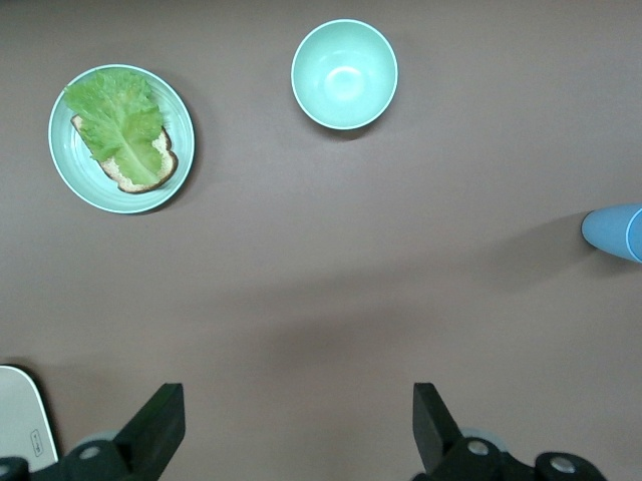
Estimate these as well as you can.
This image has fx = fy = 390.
What is the depth value of the green bowl? [millimeters]
Don't guess: give "NOT_FOUND" if it isn't shown. 537 mm
How long would a straight line from point [457, 233] to the green plate at [65, 170] be? [millimeters]
Don't guess: give "NOT_FOUND" if it isn't shown. 569 mm
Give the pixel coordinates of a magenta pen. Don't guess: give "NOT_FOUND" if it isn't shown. NOT_FOUND
